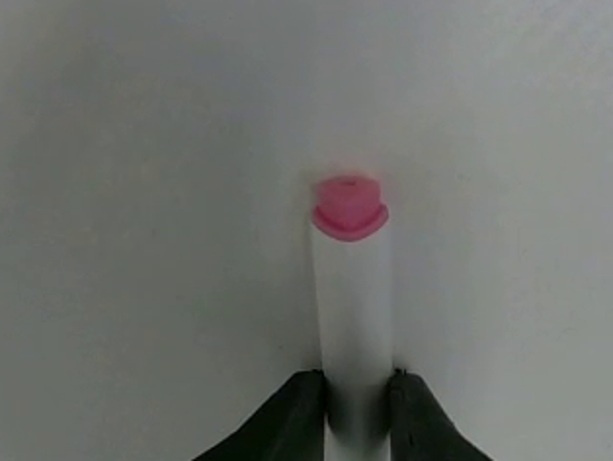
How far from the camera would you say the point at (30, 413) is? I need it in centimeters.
15.6cm.
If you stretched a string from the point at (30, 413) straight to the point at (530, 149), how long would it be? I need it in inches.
4.3in.
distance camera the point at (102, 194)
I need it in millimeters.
133mm.
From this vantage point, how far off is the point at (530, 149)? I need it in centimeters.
12.5cm.
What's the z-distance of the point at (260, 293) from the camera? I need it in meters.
0.140m.
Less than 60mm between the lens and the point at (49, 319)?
No.
